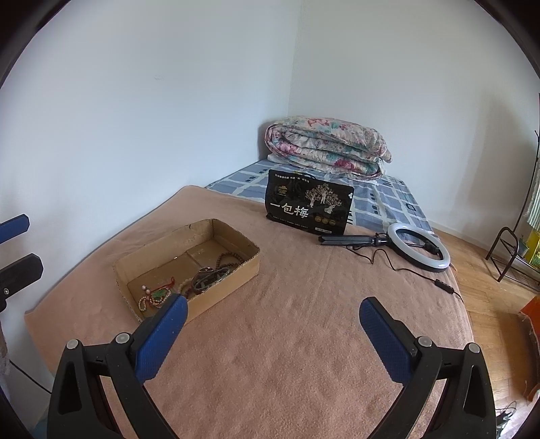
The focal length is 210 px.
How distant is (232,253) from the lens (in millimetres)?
460

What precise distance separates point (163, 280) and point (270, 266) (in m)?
0.23

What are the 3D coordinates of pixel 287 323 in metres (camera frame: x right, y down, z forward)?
(0.028, 0.151, 0.333)

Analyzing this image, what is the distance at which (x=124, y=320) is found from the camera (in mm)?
284

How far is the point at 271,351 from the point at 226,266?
0.20 metres

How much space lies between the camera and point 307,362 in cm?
27.2

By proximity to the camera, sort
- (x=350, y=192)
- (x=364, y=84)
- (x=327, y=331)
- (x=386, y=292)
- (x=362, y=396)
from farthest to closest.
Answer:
(x=364, y=84) → (x=350, y=192) → (x=386, y=292) → (x=327, y=331) → (x=362, y=396)

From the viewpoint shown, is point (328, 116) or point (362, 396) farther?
point (328, 116)

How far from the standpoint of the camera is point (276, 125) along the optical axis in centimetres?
108.4

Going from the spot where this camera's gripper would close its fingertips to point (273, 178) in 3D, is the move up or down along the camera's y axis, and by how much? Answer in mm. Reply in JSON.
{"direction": "up", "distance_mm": 193}

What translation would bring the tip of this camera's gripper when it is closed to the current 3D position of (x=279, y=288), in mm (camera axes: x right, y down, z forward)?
(15, 70, 269)

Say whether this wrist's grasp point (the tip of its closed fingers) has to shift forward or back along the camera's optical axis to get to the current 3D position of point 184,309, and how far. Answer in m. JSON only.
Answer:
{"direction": "back", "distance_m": 0.025}

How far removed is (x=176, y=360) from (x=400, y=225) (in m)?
0.76

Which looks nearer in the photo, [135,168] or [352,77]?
[135,168]

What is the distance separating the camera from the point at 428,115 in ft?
3.46

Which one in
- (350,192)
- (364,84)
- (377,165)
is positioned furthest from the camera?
(364,84)

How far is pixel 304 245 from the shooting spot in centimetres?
53.0

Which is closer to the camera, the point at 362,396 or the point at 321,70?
the point at 362,396

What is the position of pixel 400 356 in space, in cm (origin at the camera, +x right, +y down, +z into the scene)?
(5.2, 5.0, 6.2)

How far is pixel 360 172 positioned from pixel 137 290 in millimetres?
1181

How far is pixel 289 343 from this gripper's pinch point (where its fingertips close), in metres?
0.22

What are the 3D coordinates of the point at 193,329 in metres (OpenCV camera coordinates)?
(-0.130, 0.156, 0.302)

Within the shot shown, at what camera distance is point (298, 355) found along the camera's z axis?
11.10 inches

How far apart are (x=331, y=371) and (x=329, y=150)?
1112mm

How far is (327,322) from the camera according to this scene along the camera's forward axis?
337 mm

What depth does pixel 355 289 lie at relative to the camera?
1.339 ft

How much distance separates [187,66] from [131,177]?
16.84 inches
